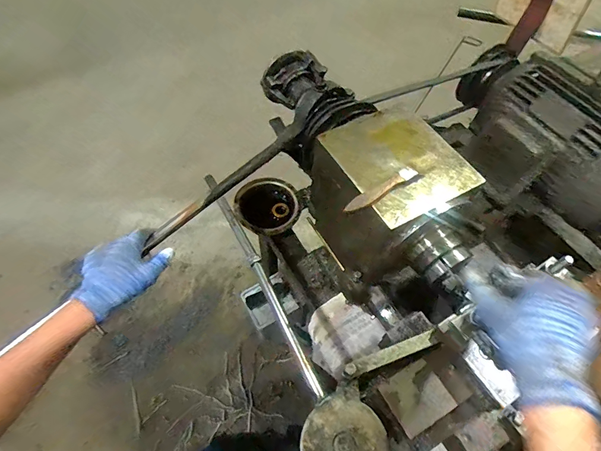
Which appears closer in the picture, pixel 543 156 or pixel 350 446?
pixel 350 446

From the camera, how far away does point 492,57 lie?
70.3 centimetres

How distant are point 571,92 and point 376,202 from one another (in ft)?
1.39

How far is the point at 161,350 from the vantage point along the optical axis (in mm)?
1336

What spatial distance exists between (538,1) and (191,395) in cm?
145.0

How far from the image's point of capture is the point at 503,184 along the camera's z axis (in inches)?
24.63

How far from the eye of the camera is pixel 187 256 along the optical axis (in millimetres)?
1555

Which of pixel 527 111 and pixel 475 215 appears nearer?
pixel 527 111

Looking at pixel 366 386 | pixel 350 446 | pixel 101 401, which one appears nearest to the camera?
pixel 350 446

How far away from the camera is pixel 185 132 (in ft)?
3.47

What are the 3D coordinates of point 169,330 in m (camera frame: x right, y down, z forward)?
(-0.499, 0.401, 1.379)

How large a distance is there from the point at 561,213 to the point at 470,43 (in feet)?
3.64

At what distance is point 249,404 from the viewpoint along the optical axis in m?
1.24

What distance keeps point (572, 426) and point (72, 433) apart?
4.201 ft

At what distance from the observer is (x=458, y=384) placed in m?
0.47

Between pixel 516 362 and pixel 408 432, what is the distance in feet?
0.61

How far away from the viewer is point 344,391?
1.474 feet

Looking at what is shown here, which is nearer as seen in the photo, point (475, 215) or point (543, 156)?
point (543, 156)

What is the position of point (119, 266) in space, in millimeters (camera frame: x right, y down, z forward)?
(-224, 51, 446)

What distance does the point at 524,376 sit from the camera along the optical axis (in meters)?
0.30

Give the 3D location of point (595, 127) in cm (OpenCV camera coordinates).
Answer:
(45.8, -15.1, 56.1)

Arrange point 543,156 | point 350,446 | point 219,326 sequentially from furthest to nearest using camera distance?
point 219,326, point 543,156, point 350,446

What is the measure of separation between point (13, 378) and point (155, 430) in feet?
3.03
